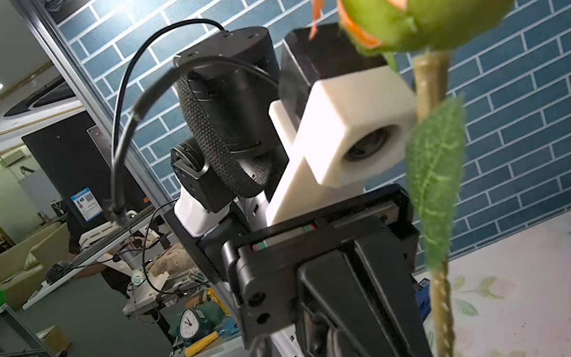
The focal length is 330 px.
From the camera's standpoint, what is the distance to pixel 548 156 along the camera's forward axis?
0.717m

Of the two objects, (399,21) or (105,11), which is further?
(105,11)

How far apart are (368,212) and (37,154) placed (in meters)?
0.831

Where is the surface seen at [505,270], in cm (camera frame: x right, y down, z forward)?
(45.7, 17.6, 67.2)

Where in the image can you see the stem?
[446, 337]

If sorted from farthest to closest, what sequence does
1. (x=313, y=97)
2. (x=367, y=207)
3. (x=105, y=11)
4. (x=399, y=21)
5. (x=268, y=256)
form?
(x=105, y=11) → (x=367, y=207) → (x=268, y=256) → (x=313, y=97) → (x=399, y=21)

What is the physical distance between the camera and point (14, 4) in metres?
0.632

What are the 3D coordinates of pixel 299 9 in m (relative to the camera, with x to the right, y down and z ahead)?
(0.030, -0.315, 0.634)

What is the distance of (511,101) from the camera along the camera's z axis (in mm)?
677

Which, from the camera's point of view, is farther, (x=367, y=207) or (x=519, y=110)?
(x=519, y=110)

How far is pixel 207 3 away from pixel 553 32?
0.692m

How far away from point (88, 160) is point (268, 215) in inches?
31.94

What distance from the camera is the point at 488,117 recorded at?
2.273ft

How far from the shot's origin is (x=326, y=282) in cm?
12.3

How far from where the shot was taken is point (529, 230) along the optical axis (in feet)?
2.337

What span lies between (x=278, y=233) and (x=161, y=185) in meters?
0.708

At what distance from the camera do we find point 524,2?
23.93 inches

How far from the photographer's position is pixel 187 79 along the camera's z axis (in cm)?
17.3
